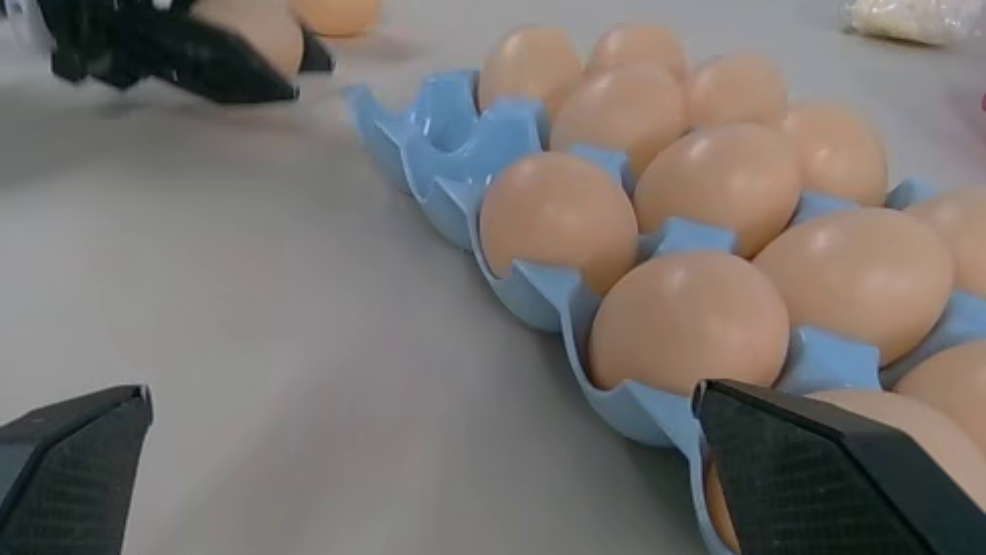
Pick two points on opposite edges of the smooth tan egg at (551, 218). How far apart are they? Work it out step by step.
Actual size: about 4.1 cm
Edges: (483, 207), (637, 232)
Apparent size = sqrt((637 - 483)^2 + (232 - 207)^2) = 156 px
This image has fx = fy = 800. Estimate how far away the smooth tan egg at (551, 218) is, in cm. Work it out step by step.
Depth = focal length * actual size / apparent size = 800 * 4.1 / 156 = 21.0 cm
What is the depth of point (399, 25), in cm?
44.7
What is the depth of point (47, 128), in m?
0.324
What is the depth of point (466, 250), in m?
0.261
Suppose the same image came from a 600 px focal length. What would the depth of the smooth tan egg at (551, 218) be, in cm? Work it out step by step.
Depth = focal length * actual size / apparent size = 600 * 4.1 / 156 = 15.8 cm
